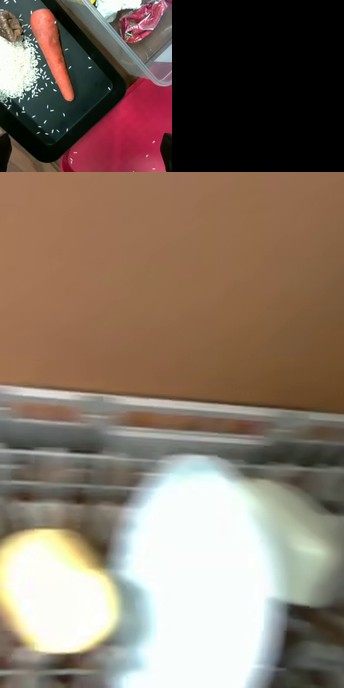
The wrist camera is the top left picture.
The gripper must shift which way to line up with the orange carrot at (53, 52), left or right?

left

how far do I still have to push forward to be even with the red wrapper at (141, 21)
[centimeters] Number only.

22.4

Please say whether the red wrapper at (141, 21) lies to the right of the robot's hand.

Yes.

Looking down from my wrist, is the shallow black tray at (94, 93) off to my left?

No.

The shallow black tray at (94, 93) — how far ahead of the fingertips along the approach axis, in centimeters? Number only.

18.1

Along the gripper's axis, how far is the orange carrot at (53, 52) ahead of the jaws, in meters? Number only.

0.167

